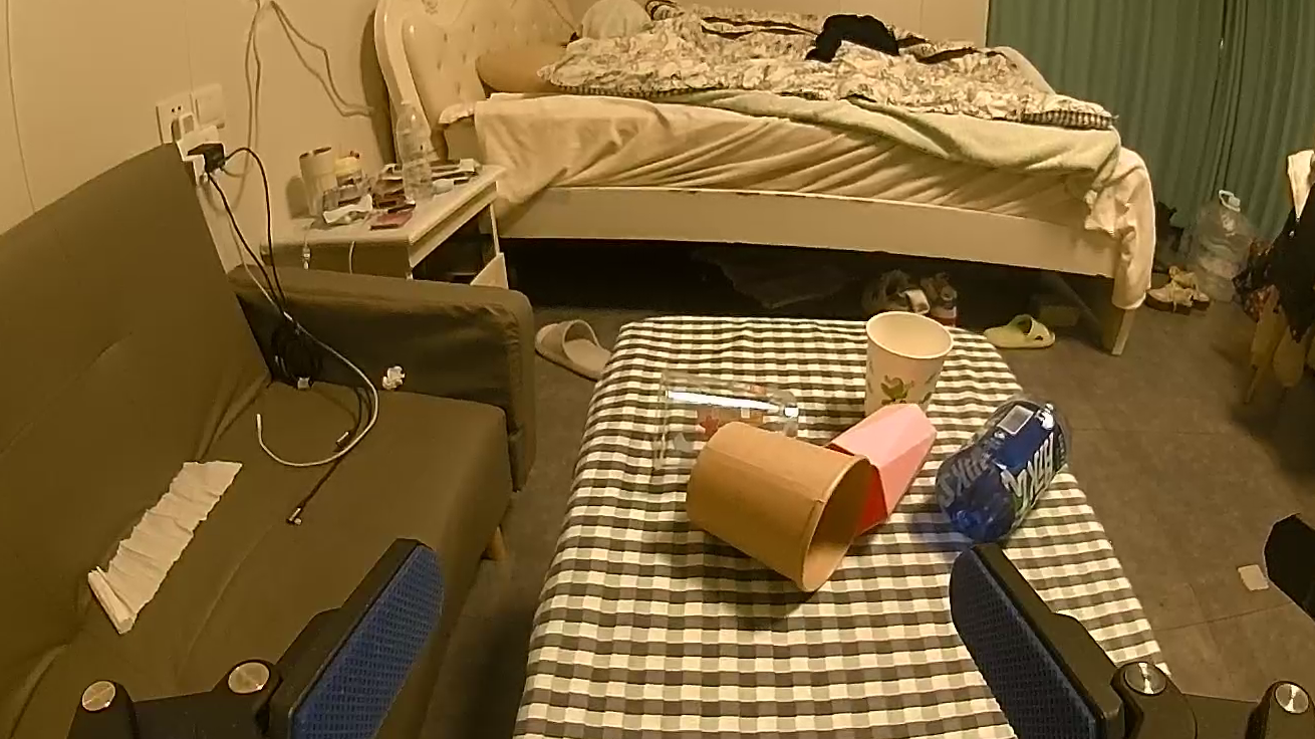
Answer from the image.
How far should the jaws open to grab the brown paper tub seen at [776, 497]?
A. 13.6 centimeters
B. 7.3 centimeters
B
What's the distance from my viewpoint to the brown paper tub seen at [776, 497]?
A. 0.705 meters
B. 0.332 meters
B
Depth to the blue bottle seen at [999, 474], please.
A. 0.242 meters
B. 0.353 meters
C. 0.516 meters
B
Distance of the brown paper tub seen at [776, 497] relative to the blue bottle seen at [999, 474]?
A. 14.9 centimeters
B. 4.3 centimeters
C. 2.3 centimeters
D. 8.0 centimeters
A
